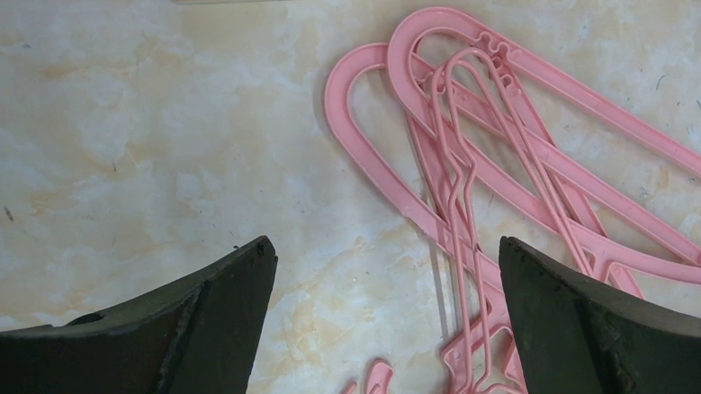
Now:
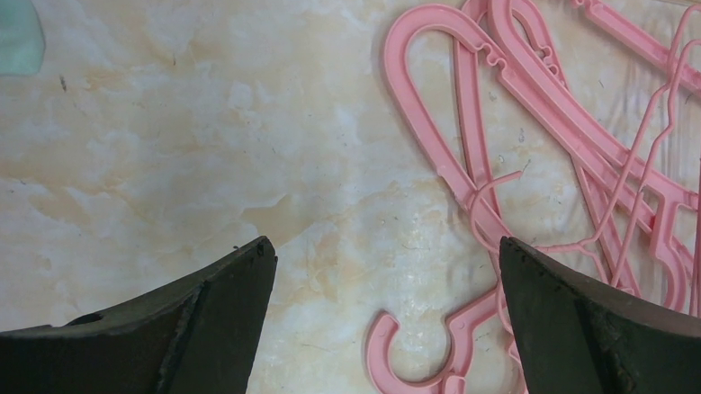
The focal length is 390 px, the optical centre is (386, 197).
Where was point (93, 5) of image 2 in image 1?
[22, 131]
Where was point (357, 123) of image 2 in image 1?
[311, 188]
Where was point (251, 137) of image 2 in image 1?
[206, 225]
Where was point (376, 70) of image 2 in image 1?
[321, 130]
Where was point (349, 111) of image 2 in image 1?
[301, 178]
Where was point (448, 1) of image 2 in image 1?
[381, 39]
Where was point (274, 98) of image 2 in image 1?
[222, 181]
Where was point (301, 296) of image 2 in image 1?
[285, 367]
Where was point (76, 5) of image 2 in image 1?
[5, 134]
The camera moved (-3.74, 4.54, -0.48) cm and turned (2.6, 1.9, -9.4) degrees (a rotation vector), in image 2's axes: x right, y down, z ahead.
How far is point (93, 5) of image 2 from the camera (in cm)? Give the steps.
Match in image 1: (22, 131)
Lens distortion: small
Without the rotation = (22, 131) rotated by (-2.6, -1.9, 9.4) degrees = (16, 87)
Shift in y = 87 − 5 = 82 px
Pixels from centre = 87 − 197 = -110 px
Depth = (focal length × move down − pixels from centre × move ahead) / shift = (390 × 4.54 − (-110) × (-0.48)) / 82 = (1770.6 − 52.8) / 82 = 1717.8 / 82 = 20.9 cm
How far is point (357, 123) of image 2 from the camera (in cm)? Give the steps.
Match in image 1: (311, 188)
Lens distortion: small
Without the rotation = (311, 188) rotated by (-2.6, -1.9, 9.4) degrees = (299, 192)
Shift in y = 192 − 123 = 69 px
Pixels from centre = 192 − 197 = -5 px
Depth = (focal length × move down − pixels from centre × move ahead) / shift = (390 × 4.54 − (-5) × (-0.48)) / 69 = (1770.6 − 2.4) / 69 = 1768.2 / 69 = 25.6 cm
